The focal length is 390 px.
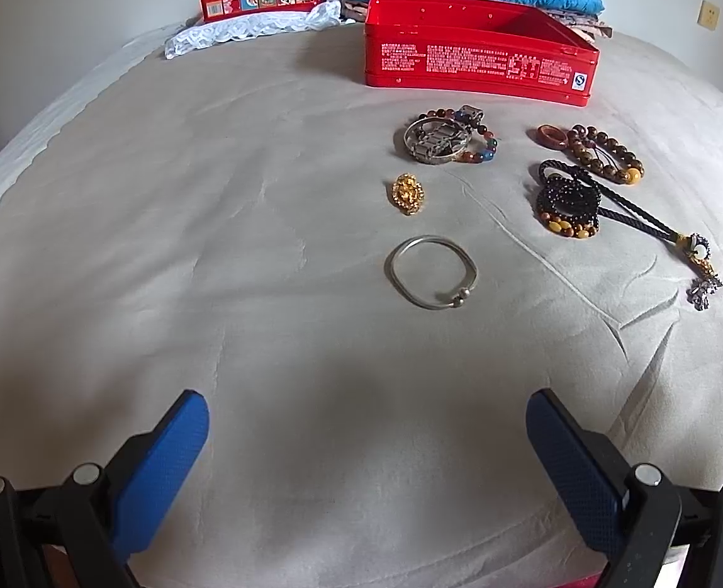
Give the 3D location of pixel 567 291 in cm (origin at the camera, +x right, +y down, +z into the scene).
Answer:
(11.1, -0.1, 18.8)

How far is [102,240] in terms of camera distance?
232 millimetres

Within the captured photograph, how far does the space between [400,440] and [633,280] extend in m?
0.168

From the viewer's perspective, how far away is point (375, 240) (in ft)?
0.708

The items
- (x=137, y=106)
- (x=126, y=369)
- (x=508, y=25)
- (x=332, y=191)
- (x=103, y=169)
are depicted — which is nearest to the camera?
(x=126, y=369)

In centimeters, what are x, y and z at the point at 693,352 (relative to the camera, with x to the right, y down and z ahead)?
(18.9, 3.4, 15.8)

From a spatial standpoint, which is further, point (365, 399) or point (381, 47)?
point (381, 47)

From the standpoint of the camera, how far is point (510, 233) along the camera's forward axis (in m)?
0.215

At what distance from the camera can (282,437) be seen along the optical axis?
15.2 cm

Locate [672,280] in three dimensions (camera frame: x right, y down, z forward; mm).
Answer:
(199, -8, 189)

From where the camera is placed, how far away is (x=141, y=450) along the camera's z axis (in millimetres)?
73

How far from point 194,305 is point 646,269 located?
0.885 feet

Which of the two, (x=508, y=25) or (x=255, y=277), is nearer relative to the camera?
(x=255, y=277)

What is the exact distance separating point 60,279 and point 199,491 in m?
0.188

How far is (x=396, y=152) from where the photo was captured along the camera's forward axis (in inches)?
10.64

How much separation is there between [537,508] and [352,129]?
0.287 metres

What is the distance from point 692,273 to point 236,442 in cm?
29.2

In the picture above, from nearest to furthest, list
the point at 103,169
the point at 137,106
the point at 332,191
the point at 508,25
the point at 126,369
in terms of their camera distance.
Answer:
the point at 126,369 < the point at 332,191 < the point at 103,169 < the point at 137,106 < the point at 508,25

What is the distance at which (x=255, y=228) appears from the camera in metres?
0.226

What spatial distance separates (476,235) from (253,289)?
128 mm

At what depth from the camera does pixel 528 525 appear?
12.2 cm

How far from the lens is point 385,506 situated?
0.436ft

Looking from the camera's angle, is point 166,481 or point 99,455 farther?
point 99,455
